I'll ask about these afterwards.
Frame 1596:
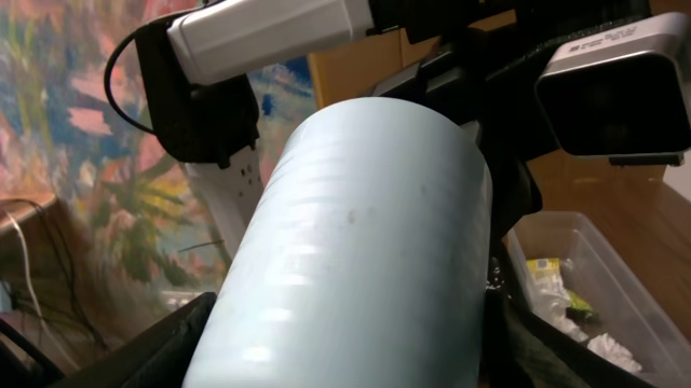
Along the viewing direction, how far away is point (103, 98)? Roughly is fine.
I'd say 108 cm.
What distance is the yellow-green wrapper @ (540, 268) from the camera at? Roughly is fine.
About 60 cm from the camera.
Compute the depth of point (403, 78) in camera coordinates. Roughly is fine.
Close to 17 cm.
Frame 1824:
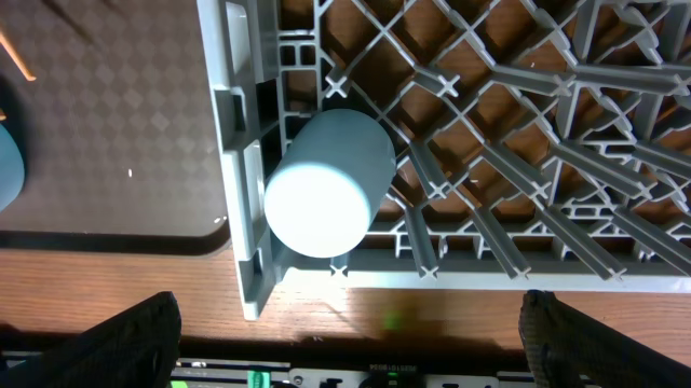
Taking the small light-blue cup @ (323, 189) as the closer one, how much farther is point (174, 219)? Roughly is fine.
The gap is 13 cm.
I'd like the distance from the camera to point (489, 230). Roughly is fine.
Approximately 24 cm.
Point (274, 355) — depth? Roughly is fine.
Close to 36 cm.
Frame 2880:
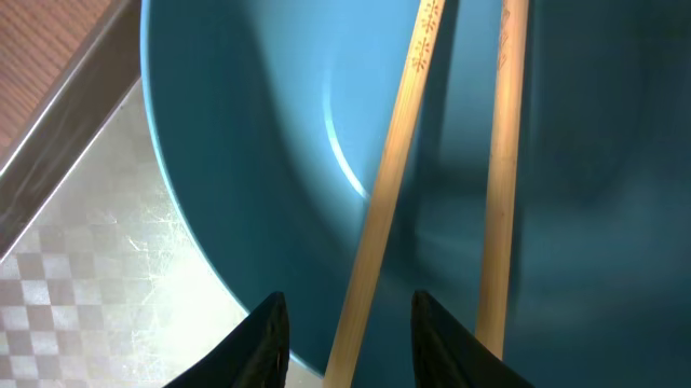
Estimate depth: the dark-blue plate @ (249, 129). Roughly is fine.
Maybe 12 cm.
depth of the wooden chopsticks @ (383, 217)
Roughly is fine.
Roughly 10 cm.
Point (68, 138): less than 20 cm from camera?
Yes.
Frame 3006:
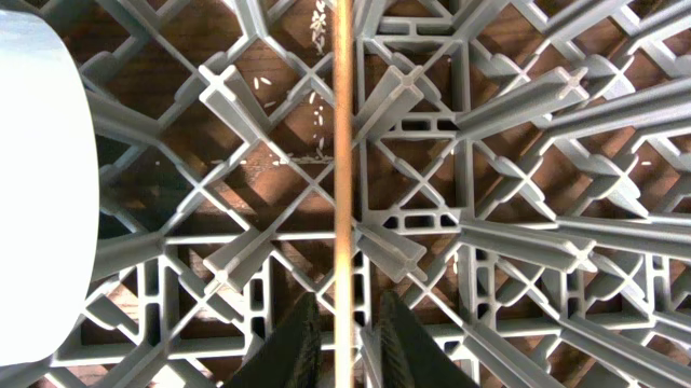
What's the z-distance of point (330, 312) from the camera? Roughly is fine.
Approximately 18 cm.
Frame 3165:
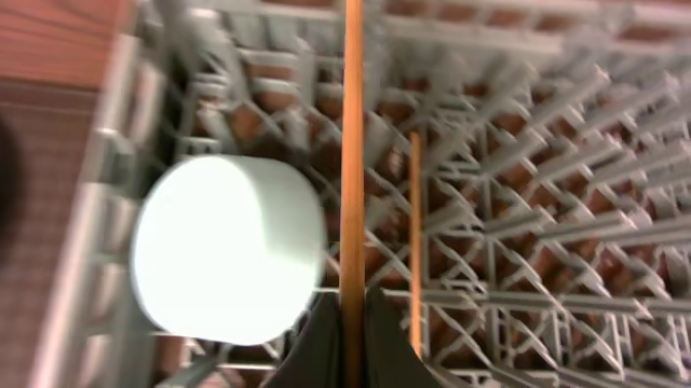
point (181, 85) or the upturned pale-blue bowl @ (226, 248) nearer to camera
The upturned pale-blue bowl @ (226, 248) is closer to the camera.
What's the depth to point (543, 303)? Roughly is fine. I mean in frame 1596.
Point (543, 303) sits about 51 cm away.
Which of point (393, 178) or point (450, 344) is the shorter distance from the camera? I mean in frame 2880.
I'd say point (450, 344).
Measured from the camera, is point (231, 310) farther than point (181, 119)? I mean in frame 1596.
No.
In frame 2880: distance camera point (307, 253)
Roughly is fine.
13 cm from the camera.
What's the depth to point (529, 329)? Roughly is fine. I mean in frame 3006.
That's 18 cm.
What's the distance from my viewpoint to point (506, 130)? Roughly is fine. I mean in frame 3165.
About 32 cm.
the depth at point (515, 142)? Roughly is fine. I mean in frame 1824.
It's 26 cm away.
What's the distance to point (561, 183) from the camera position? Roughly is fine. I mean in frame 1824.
Close to 27 cm.
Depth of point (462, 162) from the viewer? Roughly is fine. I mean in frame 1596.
Estimated at 10 cm.
